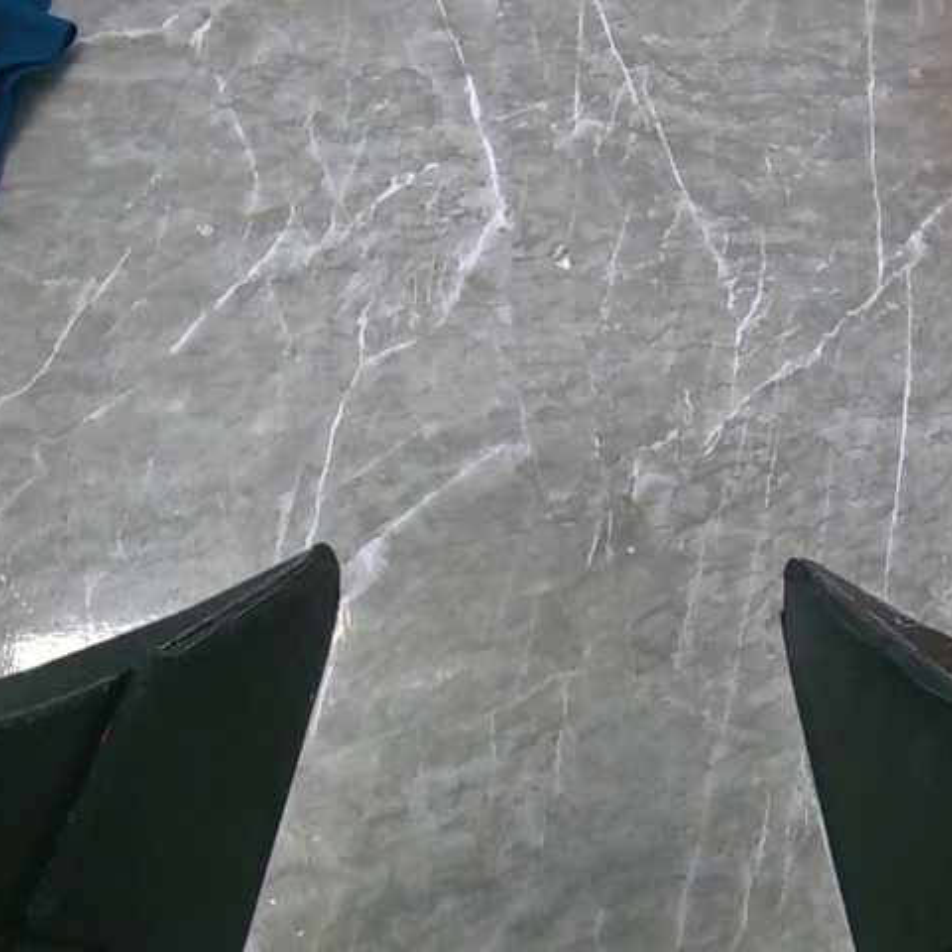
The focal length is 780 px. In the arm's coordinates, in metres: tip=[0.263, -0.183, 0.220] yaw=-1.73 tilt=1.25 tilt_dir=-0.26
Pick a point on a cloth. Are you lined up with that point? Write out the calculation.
Cloth: at (6, 38)
Spot straight below the gripper: (443, 680)
Error right in the picture ≈ -0.227 m
Error up in the picture ≈ 0.283 m
Picture right, in the arm's axes = (cos(yaw), sin(yaw)) = (cos(-1.73), sin(-1.73)) = (-0.159, -0.987)
Picture up, in the arm's axes = (-sin(yaw), cos(yaw)) = (0.987, -0.159)
Move = error right × picture right + error up × picture up = -0.227 × (-0.159, -0.987) + 0.283 × (0.987, -0.159) = (0.315, 0.179) m
Goal = tip + move = (0.263, -0.183) + (0.315, 0.179) = (0.578, -0.004) m
Length of the move = √(0.315² + 0.179²) = 0.362 m
Lined up (within 0.02 m)? 0.362 ≥ 0.02, so no
